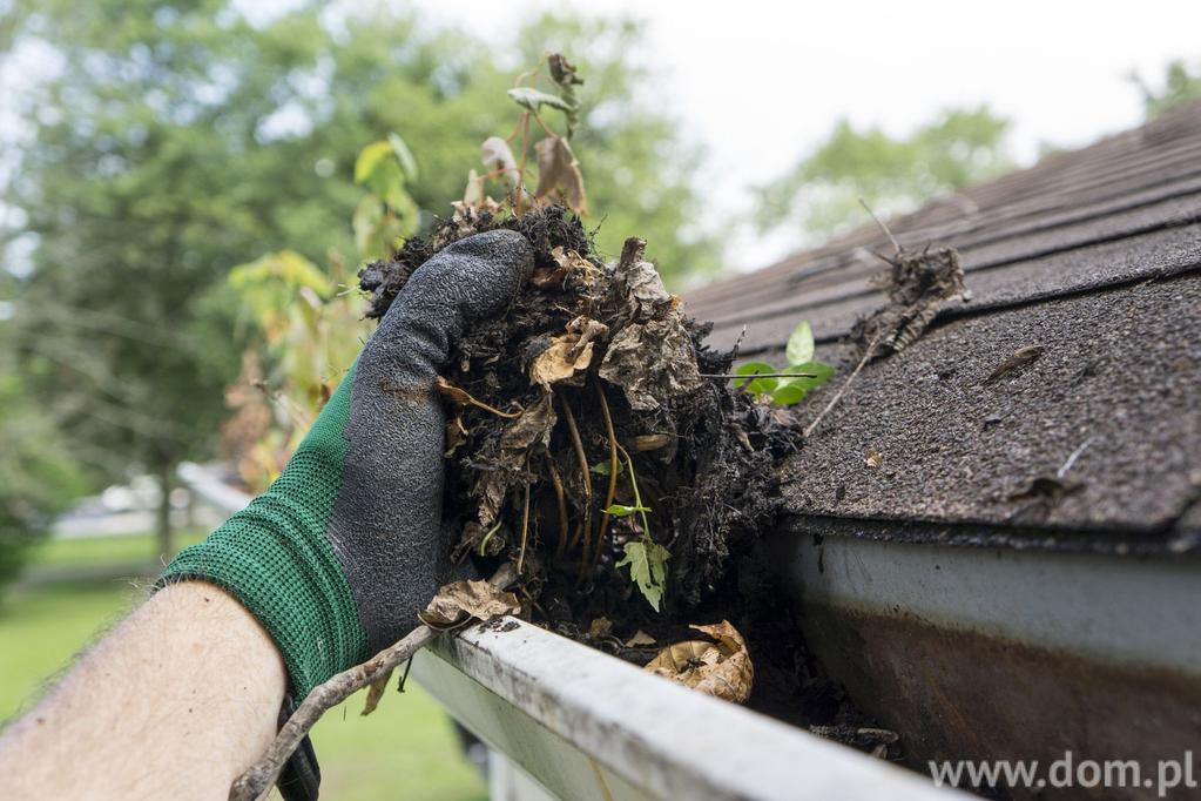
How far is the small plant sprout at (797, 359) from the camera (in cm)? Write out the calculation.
Opposite edges: (733, 384), (811, 329)
Physical size ≈ 4.1 cm
Size in pixels = √((811 - 733)² + (384 - 329)²) = 95 px
Focal length ≈ 1050 px
Distance = focal length × physical size / size in pixels = 1050 × 4.1 / 95 = 45.3 cm
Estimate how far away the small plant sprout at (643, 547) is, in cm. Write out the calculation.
Opposite edges: (616, 445), (658, 612)
Physical size ≈ 6.3 cm
Size in pixels = √((658 - 616)² + (612 - 445)²) = 172 px
Distance = focal length × physical size / size in pixels = 1050 × 6.3 / 172 = 38.5 cm
